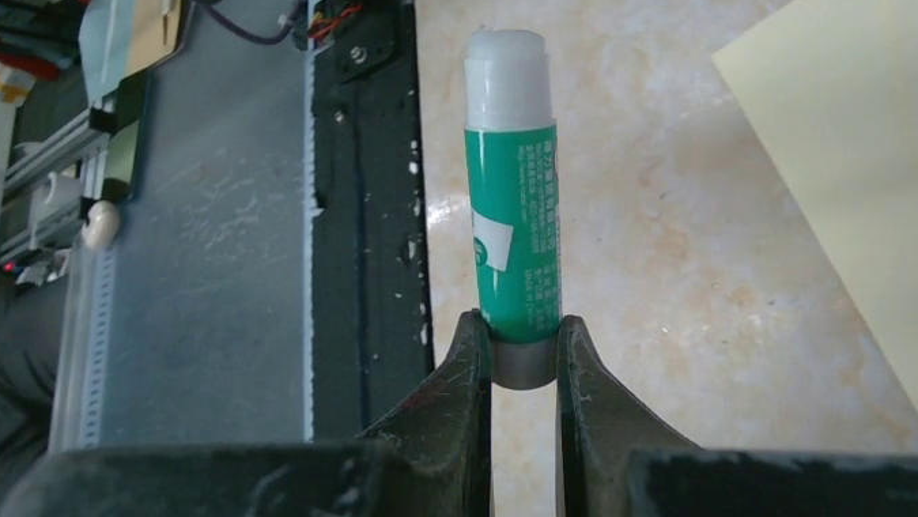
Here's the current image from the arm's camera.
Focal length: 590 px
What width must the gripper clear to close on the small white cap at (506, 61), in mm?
17

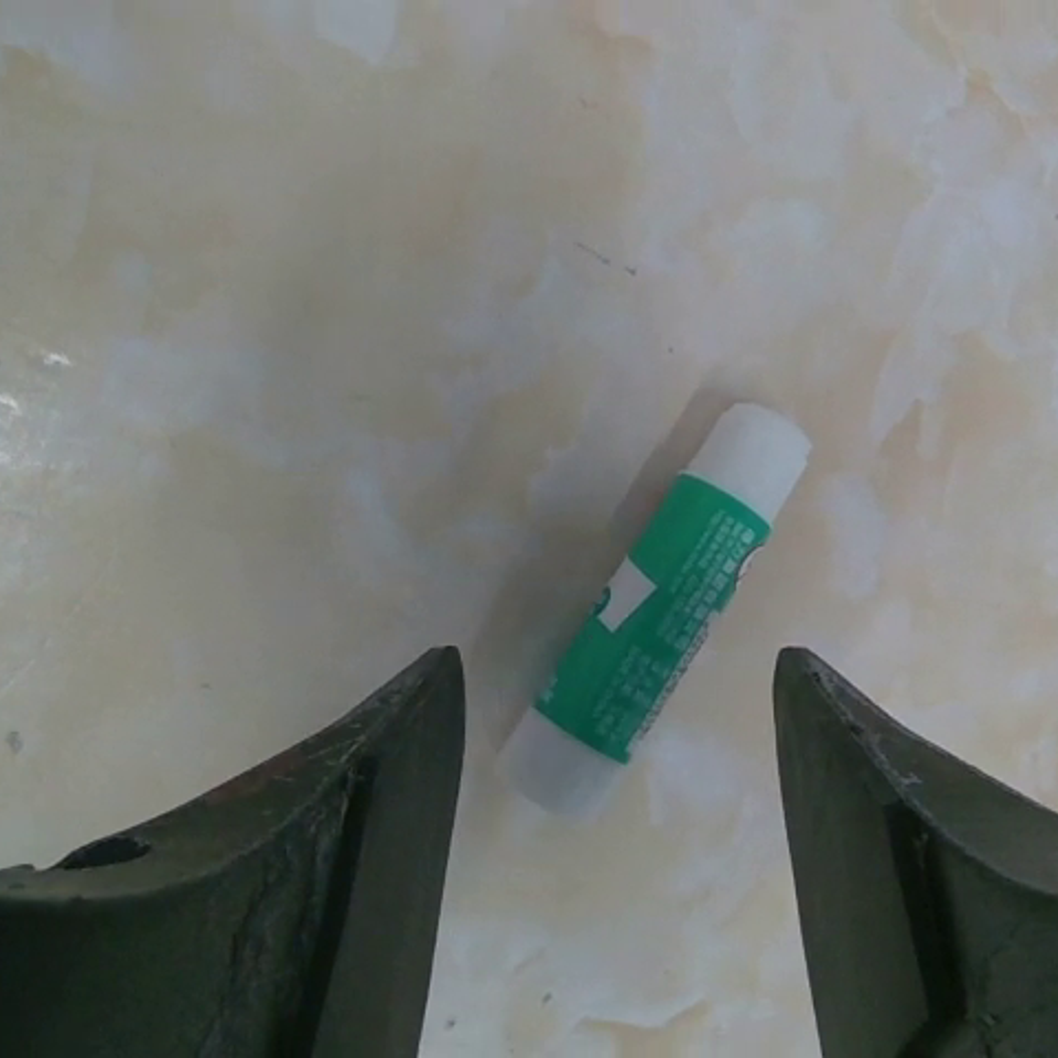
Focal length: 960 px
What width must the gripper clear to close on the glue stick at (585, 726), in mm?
18

